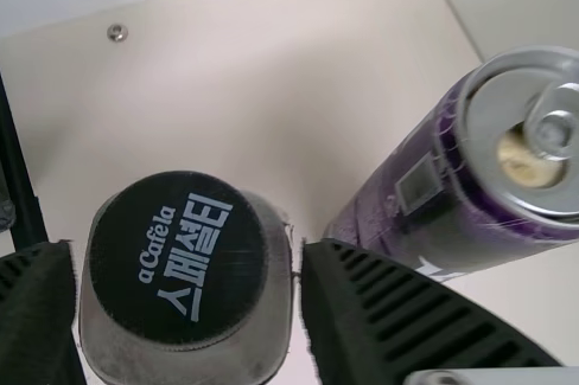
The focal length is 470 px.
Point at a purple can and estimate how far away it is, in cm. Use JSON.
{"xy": [490, 185], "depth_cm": 12.4}
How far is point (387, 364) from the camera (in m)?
0.075
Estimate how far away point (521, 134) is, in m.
0.129
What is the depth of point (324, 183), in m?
0.283
